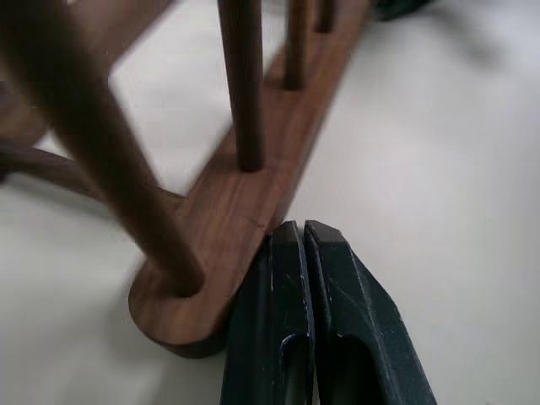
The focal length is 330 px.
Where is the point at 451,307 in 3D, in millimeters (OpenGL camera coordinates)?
(51, -29, -93)

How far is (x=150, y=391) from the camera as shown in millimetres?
80

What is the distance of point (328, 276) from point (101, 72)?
53 mm

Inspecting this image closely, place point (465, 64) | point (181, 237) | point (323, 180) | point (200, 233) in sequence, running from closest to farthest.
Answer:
point (181, 237)
point (200, 233)
point (323, 180)
point (465, 64)

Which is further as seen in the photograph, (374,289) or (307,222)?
(307,222)

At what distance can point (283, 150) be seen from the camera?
100mm

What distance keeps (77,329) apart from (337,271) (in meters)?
0.070

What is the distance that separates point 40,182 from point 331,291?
0.338 feet

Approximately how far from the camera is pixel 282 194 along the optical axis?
0.298 ft

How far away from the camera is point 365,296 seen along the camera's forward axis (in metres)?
0.064

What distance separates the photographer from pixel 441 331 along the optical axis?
0.090 meters

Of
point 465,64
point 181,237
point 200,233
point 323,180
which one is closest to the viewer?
point 181,237

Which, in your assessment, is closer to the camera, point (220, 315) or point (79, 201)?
point (220, 315)

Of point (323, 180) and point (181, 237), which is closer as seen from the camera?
point (181, 237)

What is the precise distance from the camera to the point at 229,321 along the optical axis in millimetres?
75

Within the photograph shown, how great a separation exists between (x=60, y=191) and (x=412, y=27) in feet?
0.584

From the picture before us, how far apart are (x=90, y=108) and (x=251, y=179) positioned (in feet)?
0.182

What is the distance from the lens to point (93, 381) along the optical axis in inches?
3.19

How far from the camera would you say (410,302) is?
0.307ft

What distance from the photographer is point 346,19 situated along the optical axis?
13.8 cm

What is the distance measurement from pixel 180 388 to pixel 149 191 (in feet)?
0.178

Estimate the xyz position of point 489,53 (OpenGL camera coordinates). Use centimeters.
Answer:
(10.6, 7.3, -16.0)

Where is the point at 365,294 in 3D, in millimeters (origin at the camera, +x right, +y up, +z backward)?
(18, -18, -64)
